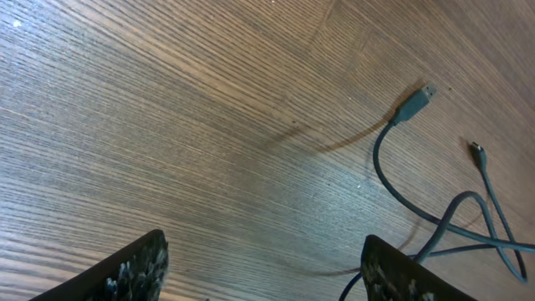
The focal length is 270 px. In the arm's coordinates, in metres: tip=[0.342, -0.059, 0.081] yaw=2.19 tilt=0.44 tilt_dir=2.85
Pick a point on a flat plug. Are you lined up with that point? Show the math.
Flat plug: pixel (415, 104)
Spot straight below the gripper: (216, 175)
Error right in the image ~ 0.170 m
Error up in the image ~ 0.049 m
Image right, in the arm's axes = (cos(yaw), sin(yaw)) = (cos(2.19), sin(2.19)) = (-0.580, 0.814)
Image up, in the arm's axes = (-sin(yaw), cos(yaw)) = (-0.814, -0.580)
Move = error right * image right + error up * image up = 0.170 * (-0.580, 0.814) + 0.049 * (-0.814, -0.580) = (-0.138, 0.110) m
Target = tip + move = (0.342, -0.059) + (-0.138, 0.110) = (0.204, 0.051) m
Distance to move = sqrt((-0.138)**2 + 0.110**2) = 0.176 m
Lined up (within 0.02 m)? 0.176 >= 0.02, so no
